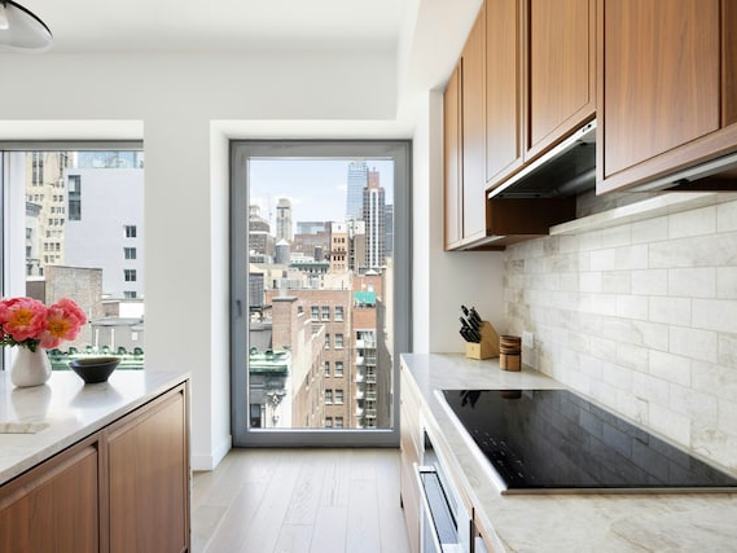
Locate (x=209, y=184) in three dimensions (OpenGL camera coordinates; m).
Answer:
(-1.09, 0.63, -3.13)

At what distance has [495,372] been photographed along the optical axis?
217cm

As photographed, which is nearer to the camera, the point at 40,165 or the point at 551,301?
the point at 551,301

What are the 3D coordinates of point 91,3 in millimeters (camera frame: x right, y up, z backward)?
(-1575, 1551, -2585)

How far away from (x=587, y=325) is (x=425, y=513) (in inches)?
35.5

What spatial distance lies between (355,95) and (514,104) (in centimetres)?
183

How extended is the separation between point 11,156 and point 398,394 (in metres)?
3.59

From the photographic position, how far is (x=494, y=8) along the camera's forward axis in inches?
67.3

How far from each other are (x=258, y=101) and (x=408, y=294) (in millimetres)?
1750

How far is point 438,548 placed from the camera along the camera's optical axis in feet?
4.19

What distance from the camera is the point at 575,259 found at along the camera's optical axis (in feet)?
6.11

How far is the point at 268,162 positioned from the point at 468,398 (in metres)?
2.62

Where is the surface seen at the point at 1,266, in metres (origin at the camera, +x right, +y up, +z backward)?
(-2.88, 0.08, -3.55)

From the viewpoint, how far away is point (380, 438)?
11.6 ft

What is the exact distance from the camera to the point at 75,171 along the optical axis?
359 cm

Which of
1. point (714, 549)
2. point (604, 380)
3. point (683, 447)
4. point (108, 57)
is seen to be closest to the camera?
point (714, 549)

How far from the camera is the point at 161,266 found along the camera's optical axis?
10.3ft

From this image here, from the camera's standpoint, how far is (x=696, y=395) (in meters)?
1.19

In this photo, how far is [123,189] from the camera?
3563 mm

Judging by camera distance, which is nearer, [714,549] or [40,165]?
[714,549]

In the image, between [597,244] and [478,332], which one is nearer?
[597,244]

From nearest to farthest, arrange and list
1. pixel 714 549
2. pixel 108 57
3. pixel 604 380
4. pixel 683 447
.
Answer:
pixel 714 549, pixel 683 447, pixel 604 380, pixel 108 57

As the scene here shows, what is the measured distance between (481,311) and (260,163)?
2.07 meters
